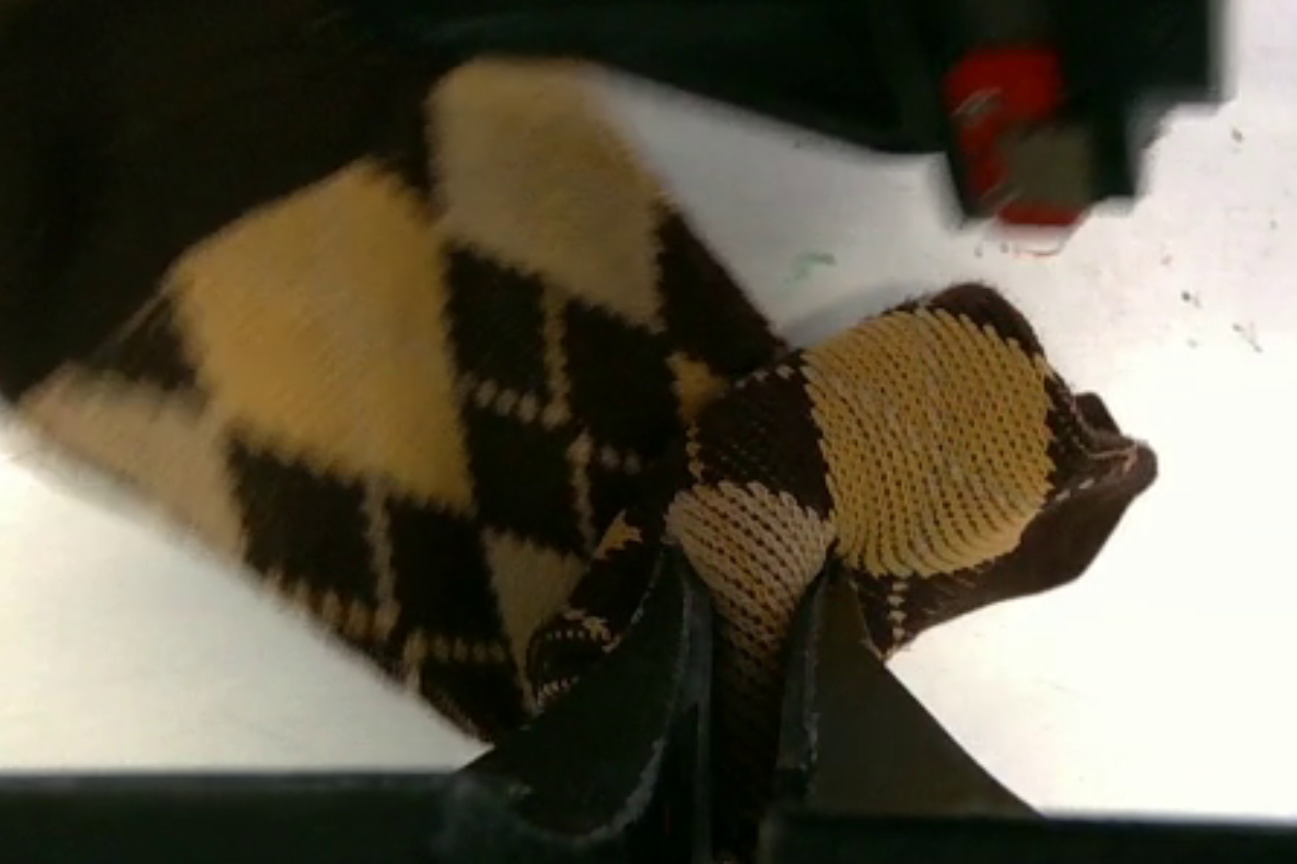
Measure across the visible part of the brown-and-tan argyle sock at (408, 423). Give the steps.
True size: about 7.1 cm
Opposite edges: (291, 600), (610, 123)
Size in the image = sqrt((610 - 291)^2 + (600 - 123)^2) = 574 px
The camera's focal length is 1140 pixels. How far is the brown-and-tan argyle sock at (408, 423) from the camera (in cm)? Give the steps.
Distance from the camera = focal length * true size / size in the image = 1140 * 7.1 / 574 = 14.1 cm
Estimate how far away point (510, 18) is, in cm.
12.4
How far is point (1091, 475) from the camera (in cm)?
14.3
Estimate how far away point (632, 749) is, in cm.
8.4
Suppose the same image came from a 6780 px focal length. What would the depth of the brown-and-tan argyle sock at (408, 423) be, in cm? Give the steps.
Distance from the camera = focal length * true size / size in the image = 6780 * 7.1 / 574 = 83.9 cm
